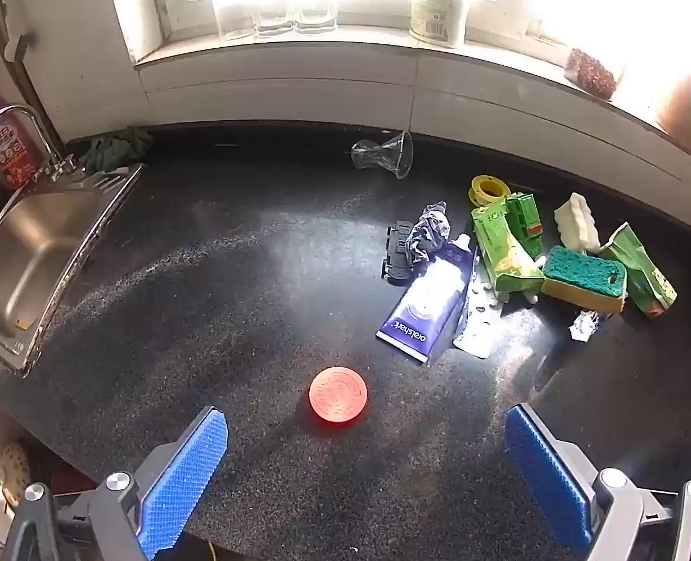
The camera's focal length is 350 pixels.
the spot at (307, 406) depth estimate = 29.5cm
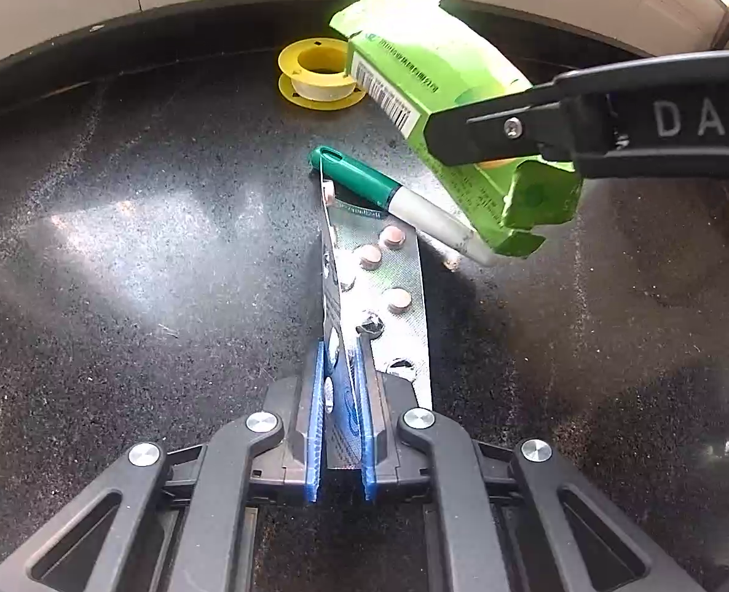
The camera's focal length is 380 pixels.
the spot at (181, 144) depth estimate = 17.7cm
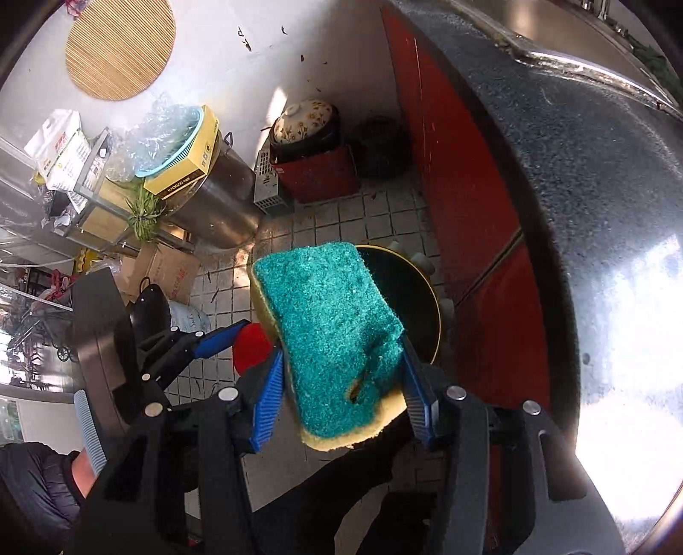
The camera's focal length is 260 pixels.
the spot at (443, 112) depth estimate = 32.6cm
